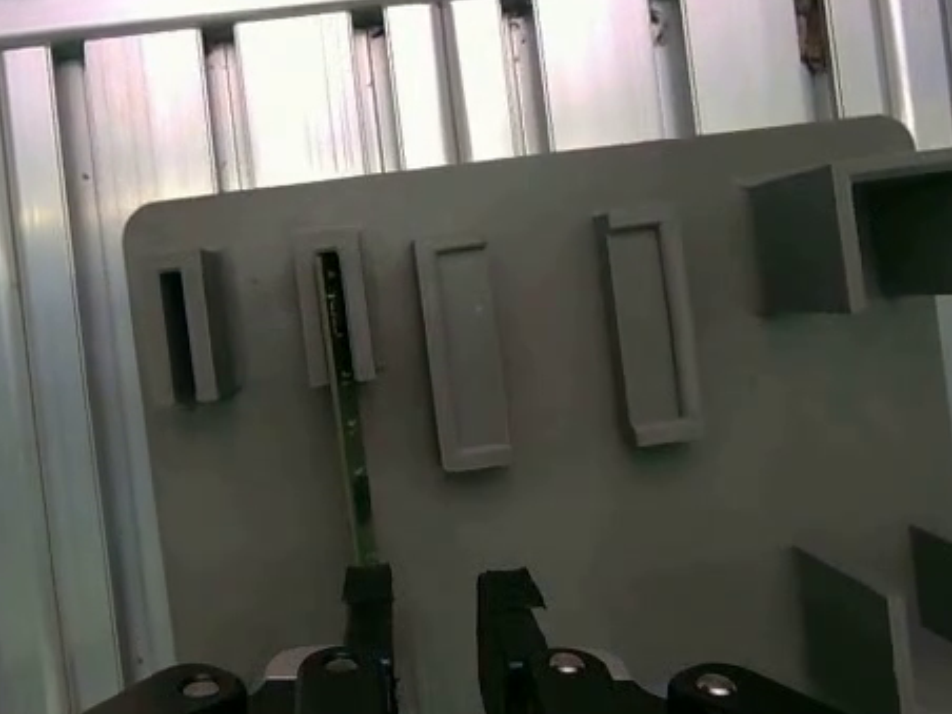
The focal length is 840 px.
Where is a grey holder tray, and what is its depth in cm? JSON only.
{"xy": [590, 411], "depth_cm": 21.1}
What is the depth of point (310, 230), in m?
0.210
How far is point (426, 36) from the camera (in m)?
0.221
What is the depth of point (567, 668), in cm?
11.1
